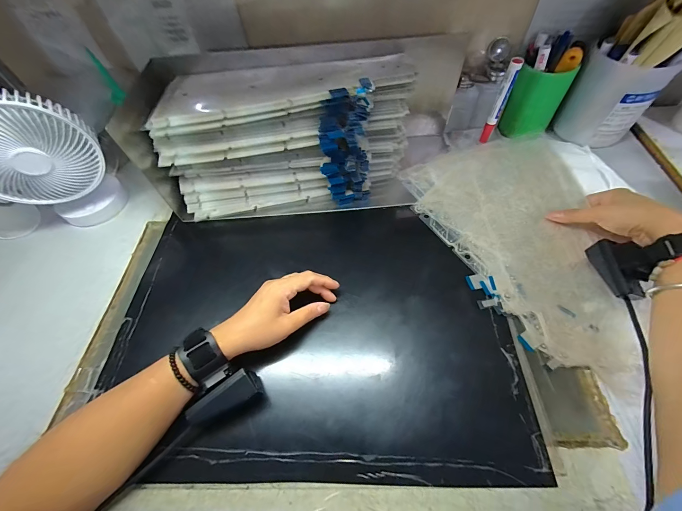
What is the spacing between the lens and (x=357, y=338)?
35.5 cm

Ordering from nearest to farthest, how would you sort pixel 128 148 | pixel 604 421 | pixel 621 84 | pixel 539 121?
pixel 604 421
pixel 128 148
pixel 621 84
pixel 539 121

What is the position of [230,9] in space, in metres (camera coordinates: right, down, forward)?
(-0.170, -0.379, 0.449)

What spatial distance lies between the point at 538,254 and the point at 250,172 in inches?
17.14

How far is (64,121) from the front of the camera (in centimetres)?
36.9

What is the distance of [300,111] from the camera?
1.233ft

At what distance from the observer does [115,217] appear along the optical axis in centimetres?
49.5

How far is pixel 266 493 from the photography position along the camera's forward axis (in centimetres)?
28.4

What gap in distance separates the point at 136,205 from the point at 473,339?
0.562 m

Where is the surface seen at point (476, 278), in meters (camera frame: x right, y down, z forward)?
(0.183, 0.032, 0.394)

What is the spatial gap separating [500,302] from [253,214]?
15.42 inches

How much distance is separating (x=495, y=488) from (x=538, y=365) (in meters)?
0.136

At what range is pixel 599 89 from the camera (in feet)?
1.496

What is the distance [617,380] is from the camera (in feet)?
1.049

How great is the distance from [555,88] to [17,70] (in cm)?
95.2

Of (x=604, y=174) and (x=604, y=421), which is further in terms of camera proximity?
(x=604, y=174)

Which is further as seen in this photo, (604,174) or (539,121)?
(539,121)

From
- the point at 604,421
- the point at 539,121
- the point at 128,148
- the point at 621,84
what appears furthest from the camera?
the point at 539,121

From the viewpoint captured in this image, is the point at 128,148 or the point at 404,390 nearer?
the point at 404,390

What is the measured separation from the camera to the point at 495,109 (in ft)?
1.557

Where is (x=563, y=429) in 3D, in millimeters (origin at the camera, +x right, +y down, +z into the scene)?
(229, 179, 301)

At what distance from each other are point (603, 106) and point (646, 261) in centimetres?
30.1

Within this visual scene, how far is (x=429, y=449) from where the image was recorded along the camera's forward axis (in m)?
0.294
